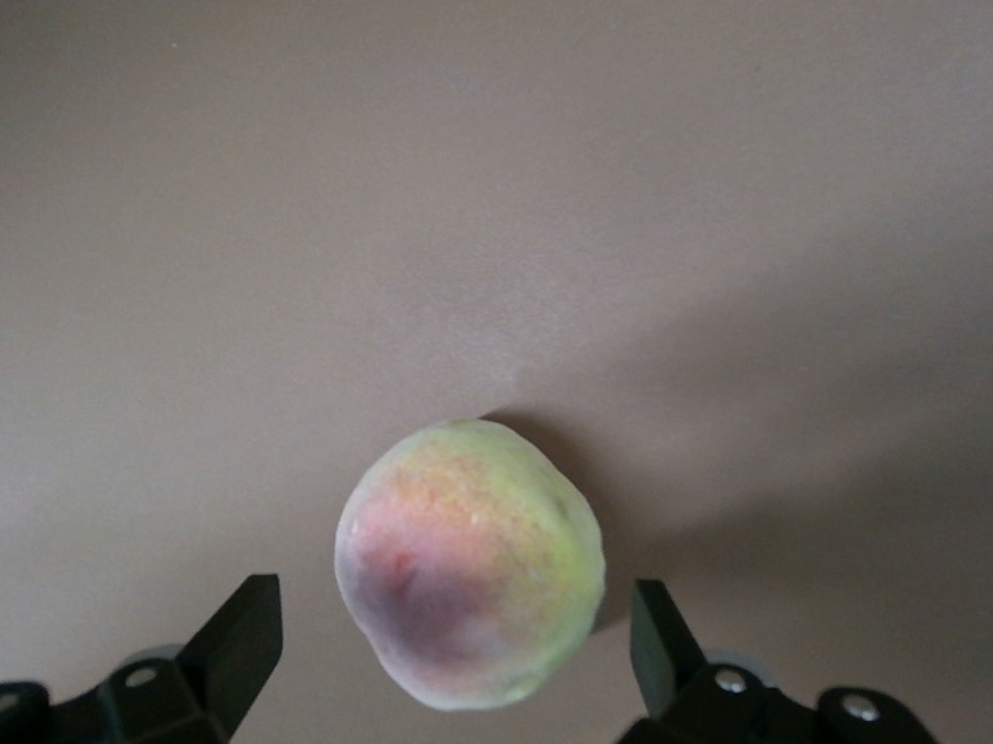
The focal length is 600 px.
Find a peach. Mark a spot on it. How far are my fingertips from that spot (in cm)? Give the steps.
Where the fingertips would meet: at (460, 592), depth ≈ 16.4 cm
Peach: at (470, 554), depth ≈ 14.5 cm
Ahead = object depth - fingertip depth = 14.5 - 16.4 = -1.9 cm
Right of the fingertips ≈ 0.4 cm
Down from the fingertips ≈ -1.6 cm
Distance = √(ahead² + right² + down²) = √((-1.9)² + 0.4² + (-1.6)²) = 2.5 cm
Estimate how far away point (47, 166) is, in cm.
25.8
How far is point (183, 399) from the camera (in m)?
0.245
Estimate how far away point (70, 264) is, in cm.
25.8
